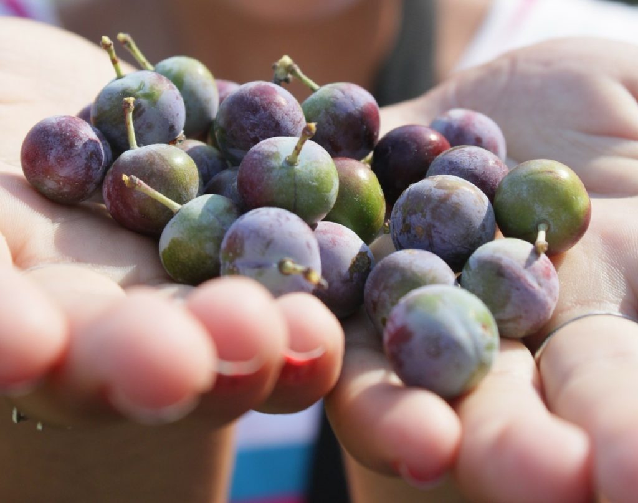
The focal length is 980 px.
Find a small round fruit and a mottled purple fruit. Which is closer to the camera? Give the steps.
Small round fruit: at (441, 340), depth ≈ 19.3 cm
Mottled purple fruit: at (156, 175), depth ≈ 23.5 cm
Depths: 19.3 < 23.5
Answer: small round fruit
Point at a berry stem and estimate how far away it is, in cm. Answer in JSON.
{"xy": [150, 192], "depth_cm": 22.7}
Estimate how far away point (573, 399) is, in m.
0.190
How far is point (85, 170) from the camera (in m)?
0.244
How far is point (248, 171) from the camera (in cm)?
22.8
